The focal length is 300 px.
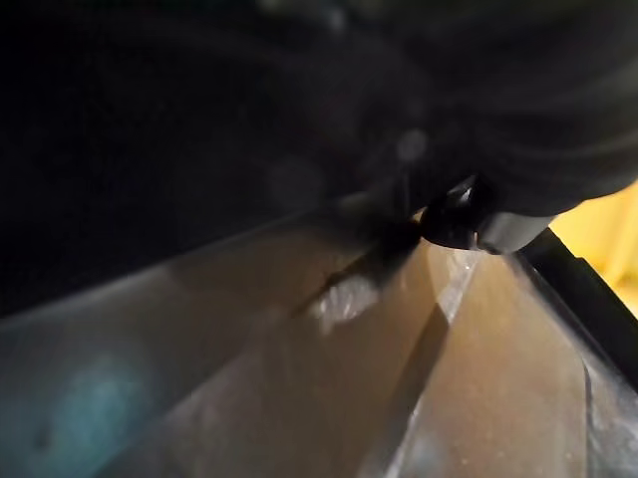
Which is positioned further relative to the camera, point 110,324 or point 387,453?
point 387,453

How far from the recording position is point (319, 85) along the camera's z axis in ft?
0.313

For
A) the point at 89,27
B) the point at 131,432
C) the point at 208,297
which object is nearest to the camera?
the point at 89,27

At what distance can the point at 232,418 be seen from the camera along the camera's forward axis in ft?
0.323

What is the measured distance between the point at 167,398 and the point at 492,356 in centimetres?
13.4

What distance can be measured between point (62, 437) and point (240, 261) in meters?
0.066

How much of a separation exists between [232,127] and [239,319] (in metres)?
0.065

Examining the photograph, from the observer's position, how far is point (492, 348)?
0.464 feet

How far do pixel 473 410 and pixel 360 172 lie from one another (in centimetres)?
11.1

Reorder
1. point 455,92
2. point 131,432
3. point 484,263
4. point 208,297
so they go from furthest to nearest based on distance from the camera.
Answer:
1. point 484,263
2. point 208,297
3. point 131,432
4. point 455,92

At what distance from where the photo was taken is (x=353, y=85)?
9.4cm

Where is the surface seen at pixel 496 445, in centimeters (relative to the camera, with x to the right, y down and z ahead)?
(6.8, 8.0, 12.2)

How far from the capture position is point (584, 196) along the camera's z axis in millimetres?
62

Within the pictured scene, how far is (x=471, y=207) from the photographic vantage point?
0.128m

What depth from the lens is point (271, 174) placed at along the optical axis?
0.113 metres

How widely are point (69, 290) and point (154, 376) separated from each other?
0.033 m

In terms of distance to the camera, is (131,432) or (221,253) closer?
(131,432)

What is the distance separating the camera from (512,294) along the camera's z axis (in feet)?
0.521

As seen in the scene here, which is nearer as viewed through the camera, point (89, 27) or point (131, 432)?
point (89, 27)

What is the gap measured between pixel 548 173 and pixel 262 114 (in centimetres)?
8.0

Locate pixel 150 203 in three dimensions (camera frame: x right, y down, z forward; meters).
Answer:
(-0.053, -0.014, 0.089)

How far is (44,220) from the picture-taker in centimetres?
7.2

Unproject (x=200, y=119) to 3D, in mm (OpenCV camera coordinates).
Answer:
(-37, -38, 87)
